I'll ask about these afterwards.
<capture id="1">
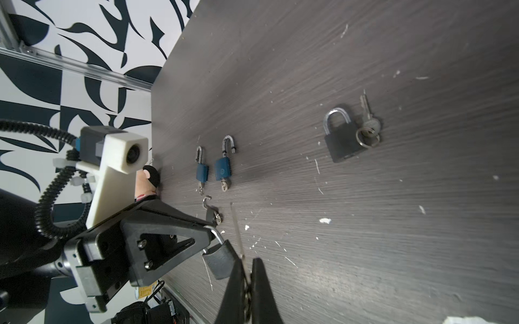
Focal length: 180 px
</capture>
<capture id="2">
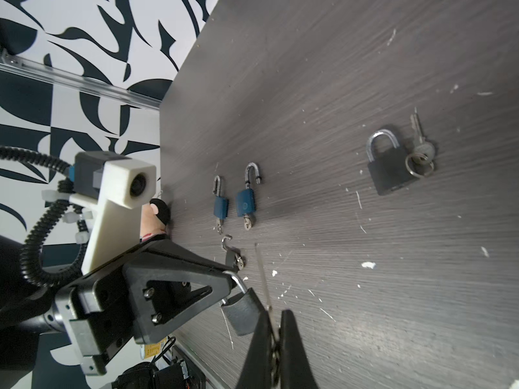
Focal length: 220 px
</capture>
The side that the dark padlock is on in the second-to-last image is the right.
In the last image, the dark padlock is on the right.
